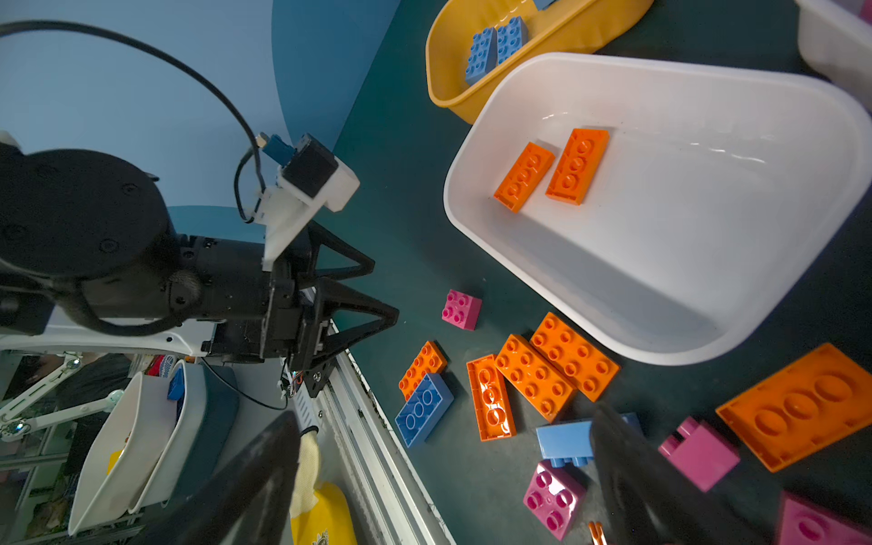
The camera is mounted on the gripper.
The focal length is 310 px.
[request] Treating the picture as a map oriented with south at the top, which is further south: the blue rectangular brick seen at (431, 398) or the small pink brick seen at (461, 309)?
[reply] the small pink brick
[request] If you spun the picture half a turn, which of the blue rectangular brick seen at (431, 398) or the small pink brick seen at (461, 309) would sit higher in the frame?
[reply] the blue rectangular brick
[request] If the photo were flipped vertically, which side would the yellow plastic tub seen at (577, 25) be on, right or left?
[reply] right
